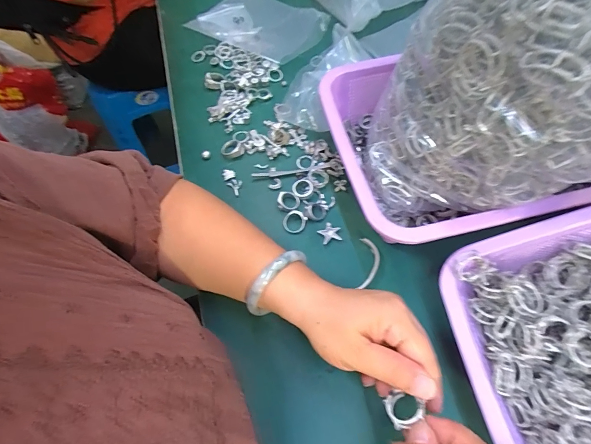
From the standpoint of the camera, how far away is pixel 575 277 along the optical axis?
0.913ft

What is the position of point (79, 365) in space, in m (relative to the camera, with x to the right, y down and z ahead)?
(-0.113, 0.075, 0.176)

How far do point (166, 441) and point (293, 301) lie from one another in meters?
0.119

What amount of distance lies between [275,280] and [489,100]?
19.3 cm

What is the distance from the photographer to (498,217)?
0.283 m

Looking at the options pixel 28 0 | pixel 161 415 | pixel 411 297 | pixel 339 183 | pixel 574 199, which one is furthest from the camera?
pixel 28 0

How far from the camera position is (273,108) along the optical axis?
449mm

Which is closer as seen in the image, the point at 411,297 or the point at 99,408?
the point at 99,408

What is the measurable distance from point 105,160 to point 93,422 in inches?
7.97

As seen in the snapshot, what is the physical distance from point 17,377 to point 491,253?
0.326 m

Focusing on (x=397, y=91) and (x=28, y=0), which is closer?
(x=397, y=91)

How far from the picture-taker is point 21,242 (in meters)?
0.182

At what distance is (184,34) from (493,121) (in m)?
0.498

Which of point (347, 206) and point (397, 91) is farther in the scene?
point (347, 206)

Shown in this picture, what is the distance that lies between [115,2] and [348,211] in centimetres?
62.9

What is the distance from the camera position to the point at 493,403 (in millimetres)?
252

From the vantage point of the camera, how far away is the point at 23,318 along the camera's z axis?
0.166m

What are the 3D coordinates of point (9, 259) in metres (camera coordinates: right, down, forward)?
(-0.149, 0.019, 0.174)

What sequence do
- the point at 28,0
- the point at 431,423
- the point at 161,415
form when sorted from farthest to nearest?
the point at 28,0
the point at 431,423
the point at 161,415

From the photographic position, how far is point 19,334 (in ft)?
0.533

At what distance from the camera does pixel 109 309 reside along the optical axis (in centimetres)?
20.5

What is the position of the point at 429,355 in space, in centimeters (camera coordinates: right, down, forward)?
(9.1, 9.1, 22.8)

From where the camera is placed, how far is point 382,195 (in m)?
0.322
